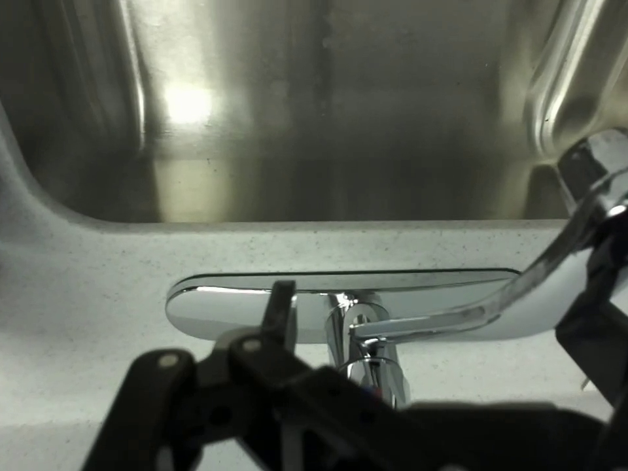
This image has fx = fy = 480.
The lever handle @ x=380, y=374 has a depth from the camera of two hundred sixty-five millimetres.
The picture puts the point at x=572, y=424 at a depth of ninety millimetres.
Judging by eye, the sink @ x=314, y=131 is four hundred three millimetres from the camera.
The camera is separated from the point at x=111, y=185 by three hundred thirty-two millimetres.
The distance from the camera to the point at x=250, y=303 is three hundred sixteen millimetres.
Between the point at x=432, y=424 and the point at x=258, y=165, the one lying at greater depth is the point at x=258, y=165.
